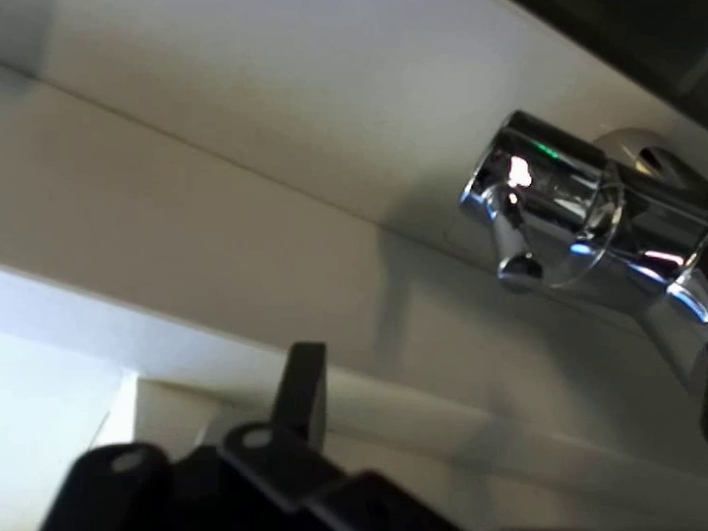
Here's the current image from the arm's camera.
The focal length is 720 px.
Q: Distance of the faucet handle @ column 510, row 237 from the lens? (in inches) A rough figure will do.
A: Around 8 inches.
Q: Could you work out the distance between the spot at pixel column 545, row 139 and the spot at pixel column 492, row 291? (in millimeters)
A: Close to 98 millimeters.
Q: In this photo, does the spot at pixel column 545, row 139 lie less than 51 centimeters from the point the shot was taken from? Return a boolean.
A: true
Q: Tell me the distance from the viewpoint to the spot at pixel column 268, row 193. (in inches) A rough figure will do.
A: 10 inches or so.
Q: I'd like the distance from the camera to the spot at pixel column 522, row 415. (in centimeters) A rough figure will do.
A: 24 centimeters.
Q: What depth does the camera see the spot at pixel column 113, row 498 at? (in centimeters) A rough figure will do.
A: About 10 centimeters.
